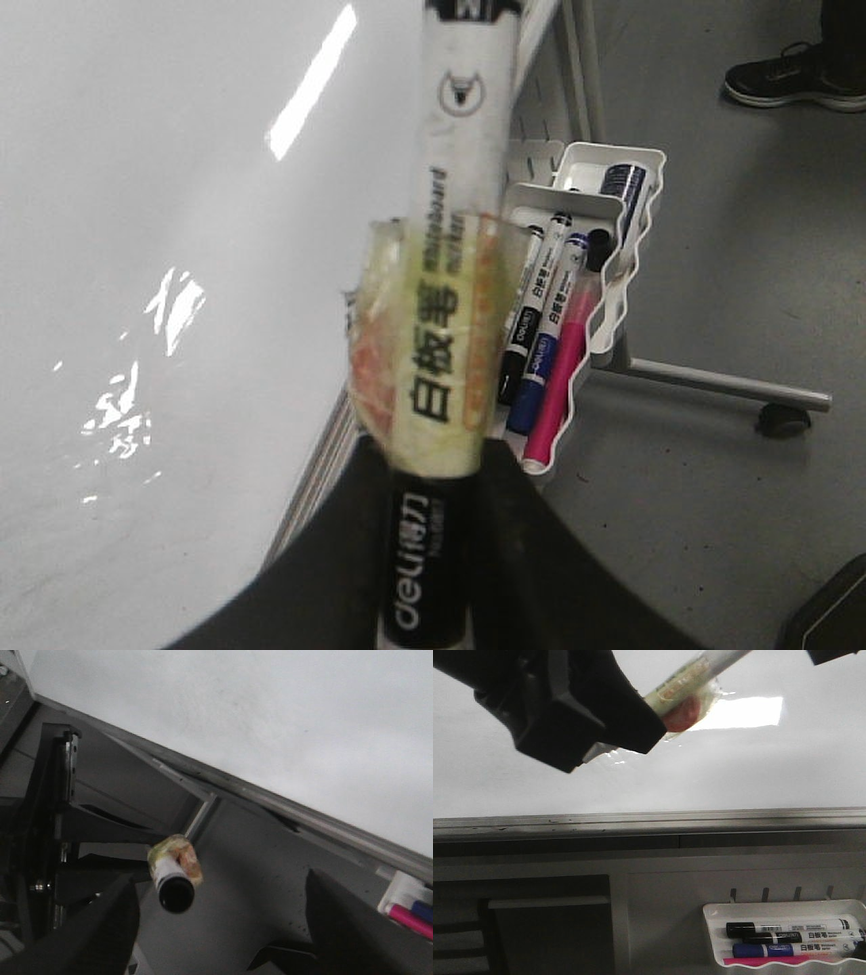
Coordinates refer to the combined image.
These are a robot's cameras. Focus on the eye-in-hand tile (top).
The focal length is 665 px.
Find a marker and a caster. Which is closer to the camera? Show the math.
Marker: at (453, 271), depth ≈ 9.4 cm
Caster: at (774, 419), depth ≈ 99.8 cm
Compare the depths: 9.4 < 99.8
Closer: marker
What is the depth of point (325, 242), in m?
0.256
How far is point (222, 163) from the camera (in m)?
0.243
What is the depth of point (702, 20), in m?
1.529
